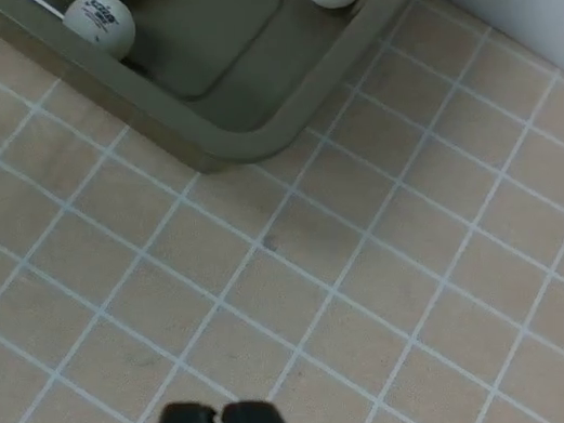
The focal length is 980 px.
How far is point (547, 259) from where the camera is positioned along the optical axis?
56.0 cm

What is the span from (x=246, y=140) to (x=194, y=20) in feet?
0.52

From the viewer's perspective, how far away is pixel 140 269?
0.51 meters

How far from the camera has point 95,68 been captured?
44.4cm

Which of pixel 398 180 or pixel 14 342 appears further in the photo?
pixel 398 180

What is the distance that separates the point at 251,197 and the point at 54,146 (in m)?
0.11

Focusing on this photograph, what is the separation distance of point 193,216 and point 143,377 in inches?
3.63

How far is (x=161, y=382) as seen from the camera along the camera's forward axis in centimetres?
48.6

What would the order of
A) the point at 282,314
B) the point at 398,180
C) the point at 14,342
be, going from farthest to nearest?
the point at 398,180 > the point at 282,314 > the point at 14,342

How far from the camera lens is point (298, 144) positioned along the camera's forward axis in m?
0.56

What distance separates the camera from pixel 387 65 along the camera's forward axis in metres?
0.59

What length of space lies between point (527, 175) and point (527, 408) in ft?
0.45

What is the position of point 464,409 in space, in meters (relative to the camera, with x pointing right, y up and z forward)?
(0.093, -0.101, 0.514)

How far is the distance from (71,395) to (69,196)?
0.11 meters

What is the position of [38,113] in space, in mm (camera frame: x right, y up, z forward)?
(-134, 55, 532)

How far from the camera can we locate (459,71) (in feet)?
1.97

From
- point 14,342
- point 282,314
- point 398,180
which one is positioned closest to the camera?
point 14,342

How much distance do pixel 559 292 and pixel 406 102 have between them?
13.7cm

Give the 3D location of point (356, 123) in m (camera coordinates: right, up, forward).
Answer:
(0.043, 0.050, 0.571)

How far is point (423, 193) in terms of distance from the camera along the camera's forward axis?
0.56m

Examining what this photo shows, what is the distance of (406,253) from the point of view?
0.54 meters

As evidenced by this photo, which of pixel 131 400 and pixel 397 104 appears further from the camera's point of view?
pixel 397 104

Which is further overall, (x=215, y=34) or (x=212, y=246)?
(x=215, y=34)
